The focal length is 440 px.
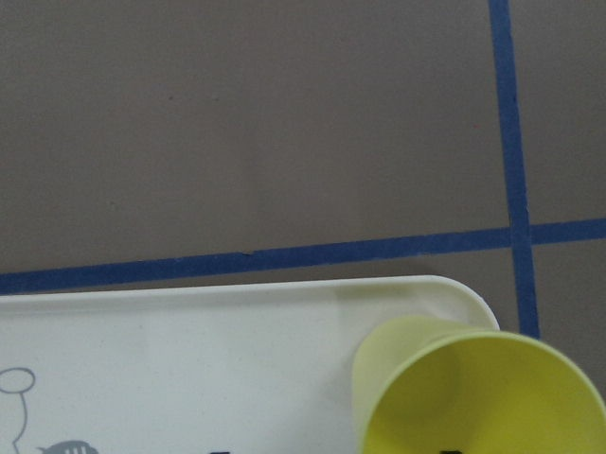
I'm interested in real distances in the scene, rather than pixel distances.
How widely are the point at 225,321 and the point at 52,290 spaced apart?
0.274ft

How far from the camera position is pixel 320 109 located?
0.699ft

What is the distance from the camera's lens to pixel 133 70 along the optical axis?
0.691 feet

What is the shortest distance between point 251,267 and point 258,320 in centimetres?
2.5

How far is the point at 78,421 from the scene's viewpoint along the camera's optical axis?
20.6cm

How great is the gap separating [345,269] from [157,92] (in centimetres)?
12.4

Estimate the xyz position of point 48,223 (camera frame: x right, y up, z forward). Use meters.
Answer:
(-0.121, 0.003, 0.209)

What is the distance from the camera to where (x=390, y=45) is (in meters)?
0.214

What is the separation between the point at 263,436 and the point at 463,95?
0.191 m

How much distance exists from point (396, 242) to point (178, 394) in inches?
4.97

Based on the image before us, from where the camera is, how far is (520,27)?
21.6 cm

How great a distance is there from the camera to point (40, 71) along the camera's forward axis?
0.687ft

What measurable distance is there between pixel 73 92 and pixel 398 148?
0.158m

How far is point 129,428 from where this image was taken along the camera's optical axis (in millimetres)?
206

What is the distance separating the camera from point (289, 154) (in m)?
0.213

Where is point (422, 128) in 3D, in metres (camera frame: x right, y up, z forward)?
(0.058, 0.049, 0.214)

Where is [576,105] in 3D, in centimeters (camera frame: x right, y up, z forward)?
(13.5, 6.1, 21.7)

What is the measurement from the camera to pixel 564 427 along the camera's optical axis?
14.8 centimetres
